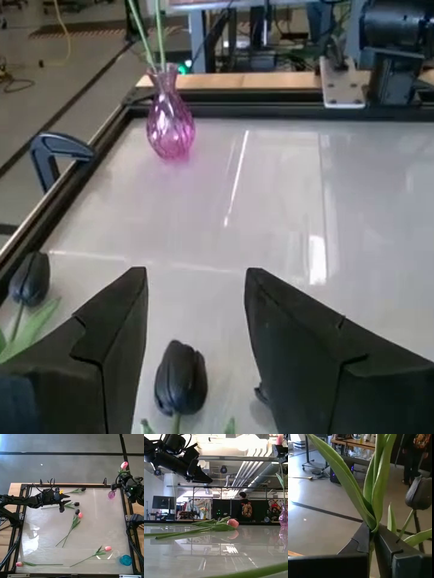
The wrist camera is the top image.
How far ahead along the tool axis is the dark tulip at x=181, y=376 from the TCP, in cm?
9.9 centimetres ahead.
